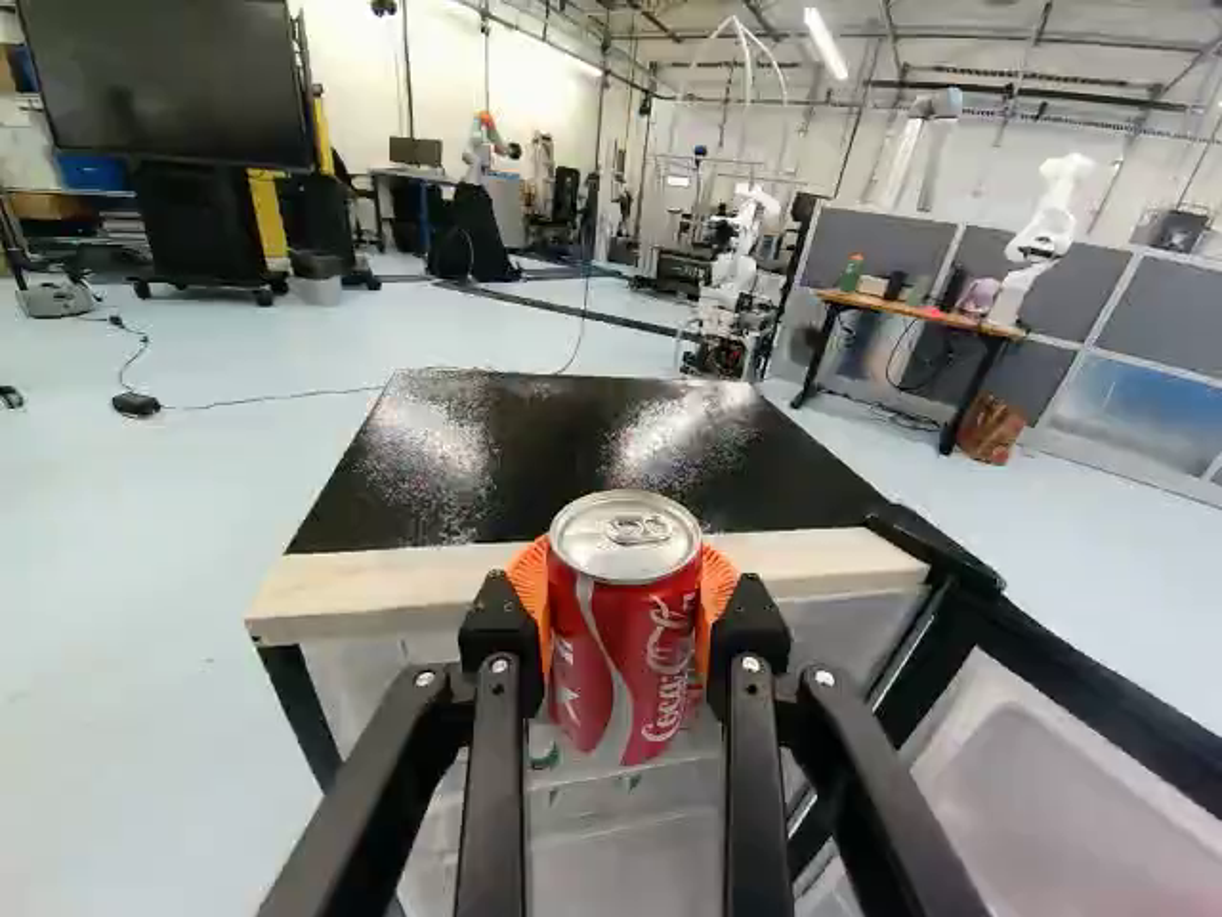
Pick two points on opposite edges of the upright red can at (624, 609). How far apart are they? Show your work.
Actual span ≈ 10.7 cm
Edges: (624, 491), (624, 763)
Span in pixels = 763 - 491 = 272 px
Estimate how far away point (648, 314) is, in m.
5.099
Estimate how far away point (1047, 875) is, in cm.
29.2
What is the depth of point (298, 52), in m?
2.750
